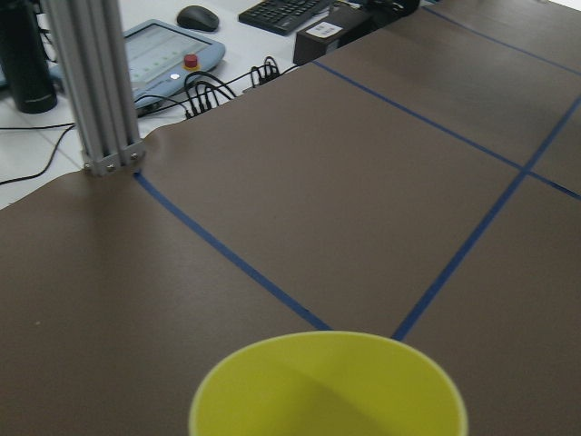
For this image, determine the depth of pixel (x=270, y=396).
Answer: 16.2 cm
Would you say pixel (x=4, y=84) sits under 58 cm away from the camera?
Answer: no
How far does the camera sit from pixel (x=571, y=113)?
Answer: 72.2 cm
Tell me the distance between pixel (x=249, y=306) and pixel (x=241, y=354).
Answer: 25.3 cm
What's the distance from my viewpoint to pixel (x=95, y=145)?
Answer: 46.9 cm
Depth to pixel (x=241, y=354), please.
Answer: 15.6 cm
